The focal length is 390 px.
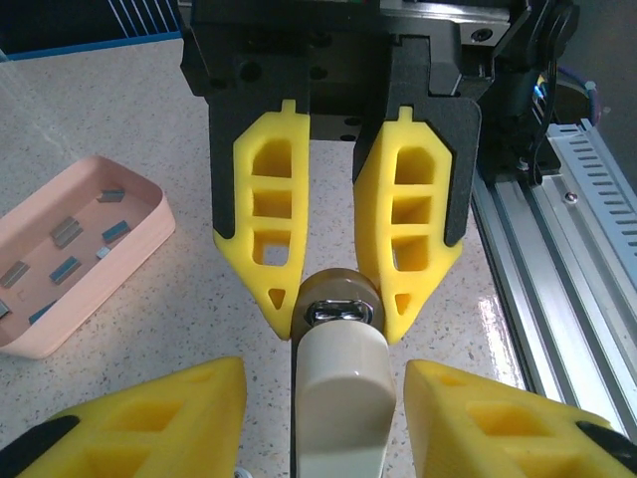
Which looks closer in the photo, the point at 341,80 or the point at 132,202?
the point at 341,80

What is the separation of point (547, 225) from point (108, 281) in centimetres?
38.0

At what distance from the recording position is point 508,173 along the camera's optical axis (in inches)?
14.12

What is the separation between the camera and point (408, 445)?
0.25 meters

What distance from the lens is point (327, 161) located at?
16.09 inches

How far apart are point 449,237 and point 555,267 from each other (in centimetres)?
25.4

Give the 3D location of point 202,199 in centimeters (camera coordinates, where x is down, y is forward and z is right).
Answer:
(-4.0, 39.9, -11.9)

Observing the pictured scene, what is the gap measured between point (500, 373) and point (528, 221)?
14.0 cm

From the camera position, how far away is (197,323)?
1.046 feet

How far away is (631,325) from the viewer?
273 millimetres

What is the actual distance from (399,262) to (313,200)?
0.27 m

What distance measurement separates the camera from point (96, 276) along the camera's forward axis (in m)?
0.32

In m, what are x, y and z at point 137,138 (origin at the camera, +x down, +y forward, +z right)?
(-0.123, 0.477, -0.223)

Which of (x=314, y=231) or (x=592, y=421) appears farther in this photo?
(x=314, y=231)

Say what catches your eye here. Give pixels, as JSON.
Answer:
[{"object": "pink tray", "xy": [151, 213]}]

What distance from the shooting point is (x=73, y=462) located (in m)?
0.06

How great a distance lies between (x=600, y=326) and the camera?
27.5cm

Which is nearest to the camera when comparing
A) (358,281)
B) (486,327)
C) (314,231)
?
(358,281)
